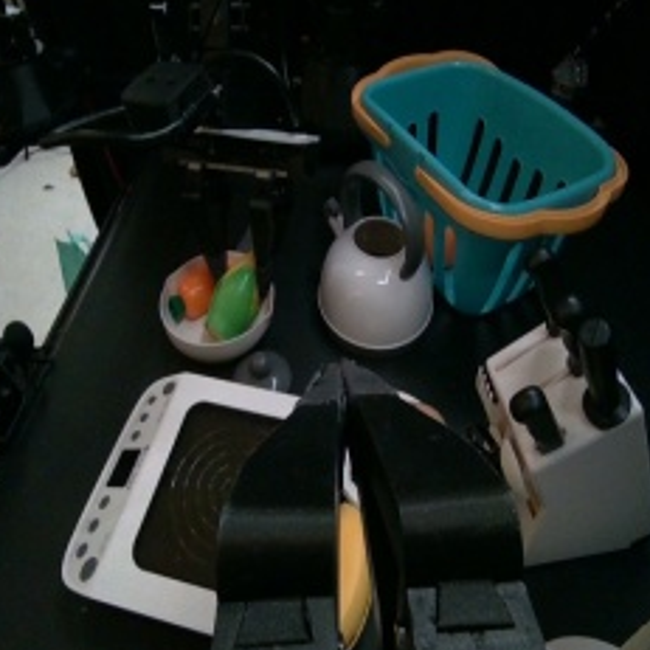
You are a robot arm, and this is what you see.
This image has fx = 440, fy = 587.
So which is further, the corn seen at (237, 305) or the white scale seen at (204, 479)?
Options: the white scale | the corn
the corn
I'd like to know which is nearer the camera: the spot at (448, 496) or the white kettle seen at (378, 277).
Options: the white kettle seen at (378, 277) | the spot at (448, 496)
the spot at (448, 496)
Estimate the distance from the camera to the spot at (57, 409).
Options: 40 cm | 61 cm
40 cm
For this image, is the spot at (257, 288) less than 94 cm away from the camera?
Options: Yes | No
Yes
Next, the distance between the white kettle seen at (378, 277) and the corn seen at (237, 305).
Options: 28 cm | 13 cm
13 cm
